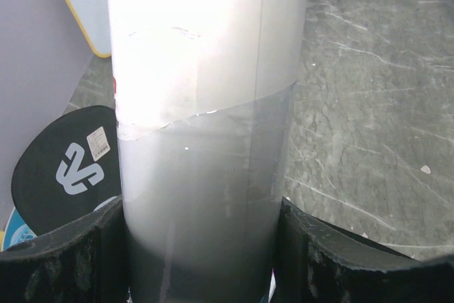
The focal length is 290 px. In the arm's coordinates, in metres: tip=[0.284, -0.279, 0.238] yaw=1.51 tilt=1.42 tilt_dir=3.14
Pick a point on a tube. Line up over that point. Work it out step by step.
Tube: pixel (205, 53)
Spot straight below the gripper: (205, 194)
Gap right in the picture: about 0.031 m
Gap up in the picture: about 0.004 m
Picture right, in the arm's axes = (cos(yaw), sin(yaw)) = (cos(1.51), sin(1.51)) = (0.061, 0.998)
Picture up, in the arm's axes = (-sin(yaw), cos(yaw)) = (-0.998, 0.061)
Move = gap right * picture right + gap up * picture up = 0.031 * (0.061, 0.998) + 0.004 * (-0.998, 0.061) = (-0.002, 0.031) m
Target = tip + move = (0.284, -0.279) + (-0.002, 0.031) = (0.282, -0.248) m
Distance to move = sqrt((-0.002)^2 + 0.031^2) = 0.031 m
Lined up already (within 0.02 m)? 0.031 >= 0.02, so no
